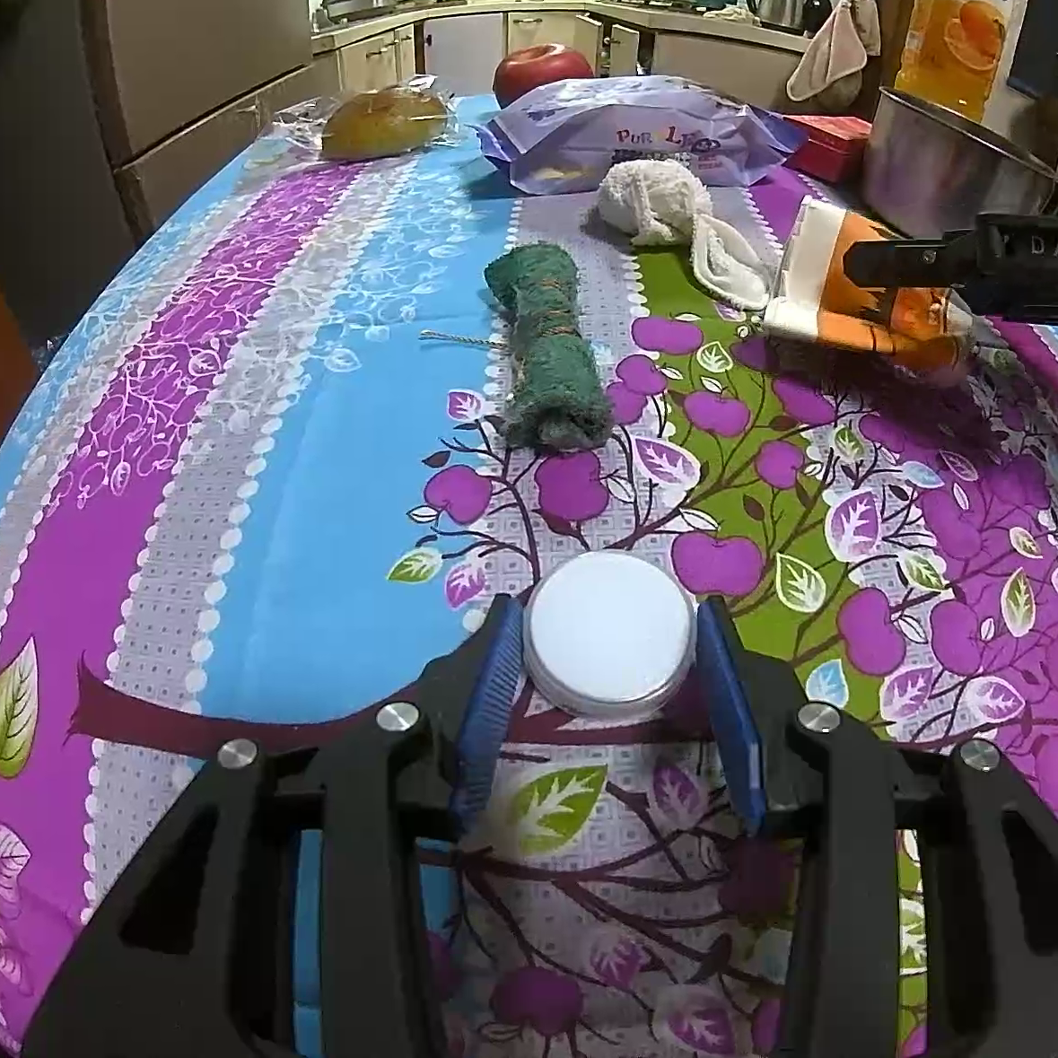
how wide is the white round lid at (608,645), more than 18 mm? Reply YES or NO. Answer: YES
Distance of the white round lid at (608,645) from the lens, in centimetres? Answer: 11.4 cm
